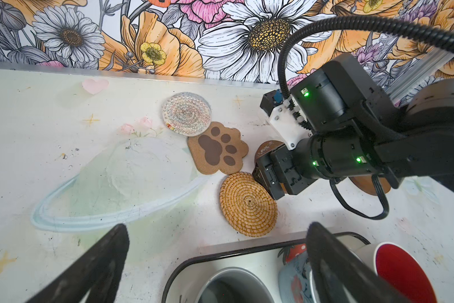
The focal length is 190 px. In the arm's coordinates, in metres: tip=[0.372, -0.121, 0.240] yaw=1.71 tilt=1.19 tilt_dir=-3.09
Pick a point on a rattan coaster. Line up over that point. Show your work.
Rattan coaster: pixel (247, 205)
Going straight down, the gripper lands at: (183, 279)
Error right in the picture ≈ 0.102 m
Error up in the picture ≈ 0.099 m
Picture right, in the arm's axes = (cos(yaw), sin(yaw)) = (cos(1.71), sin(1.71)) = (-0.139, 0.990)
Picture up, in the arm's axes = (-sin(yaw), cos(yaw)) = (-0.990, -0.139)
Move = error right · picture right + error up · picture up = 0.102 · (-0.139, 0.990) + 0.099 · (-0.990, -0.139) = (-0.112, 0.087) m
New position = tip + move = (0.372, -0.121) + (-0.112, 0.087) = (0.260, -0.034) m
Distance to move = √((-0.112)² + 0.087²) = 0.142 m
Already lined up (within 0.02 m)? 0.142 ≥ 0.02, so no
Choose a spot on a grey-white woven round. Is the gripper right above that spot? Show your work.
Grey-white woven round: pixel (186, 109)
Going straight down, the gripper lands at: (183, 279)
Error right in the picture ≈ -0.023 m
Error up in the picture ≈ 0.285 m
Picture right, in the arm's axes = (cos(yaw), sin(yaw)) = (cos(1.71), sin(1.71)) = (-0.139, 0.990)
Picture up, in the arm's axes = (-sin(yaw), cos(yaw)) = (-0.990, -0.139)
Move = error right · picture right + error up · picture up = -0.023 · (-0.139, 0.990) + 0.285 · (-0.990, -0.139) = (-0.279, -0.062) m
New position = tip + move = (0.372, -0.121) + (-0.279, -0.062) = (0.093, -0.183) m
Distance to move = √((-0.279)² + (-0.062)²) = 0.286 m
Lined up (within 0.02 m)? 0.286 ≥ 0.02, so no
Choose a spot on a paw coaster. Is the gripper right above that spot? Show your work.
Paw coaster: pixel (218, 150)
Going straight down, the gripper lands at: (183, 279)
Error right in the picture ≈ 0.051 m
Error up in the picture ≈ 0.198 m
Picture right, in the arm's axes = (cos(yaw), sin(yaw)) = (cos(1.71), sin(1.71)) = (-0.139, 0.990)
Picture up, in the arm's axes = (-sin(yaw), cos(yaw)) = (-0.990, -0.139)
Move = error right · picture right + error up · picture up = 0.051 · (-0.139, 0.990) + 0.198 · (-0.990, -0.139) = (-0.203, 0.023) m
New position = tip + move = (0.372, -0.121) + (-0.203, 0.023) = (0.169, -0.098) m
Distance to move = √((-0.203)² + 0.023²) = 0.204 m
Lined up (within 0.02 m)? 0.204 ≥ 0.02, so no
